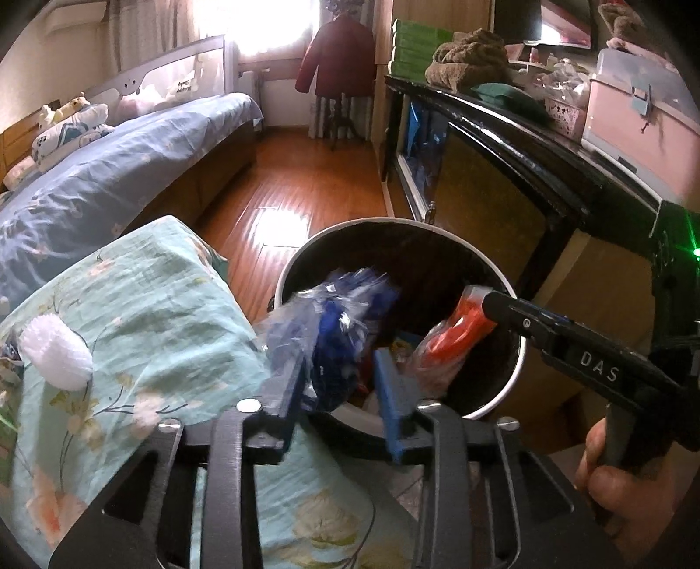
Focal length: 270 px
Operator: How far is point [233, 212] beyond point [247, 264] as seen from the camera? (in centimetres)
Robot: roughly 23.6 centimeters
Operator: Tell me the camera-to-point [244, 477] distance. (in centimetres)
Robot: roughly 5.1 centimeters
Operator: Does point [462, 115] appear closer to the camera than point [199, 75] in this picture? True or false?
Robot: true
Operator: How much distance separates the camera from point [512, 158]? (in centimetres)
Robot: roughly 23.7 centimeters
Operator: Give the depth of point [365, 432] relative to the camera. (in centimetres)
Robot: roughly 14.4 centimeters
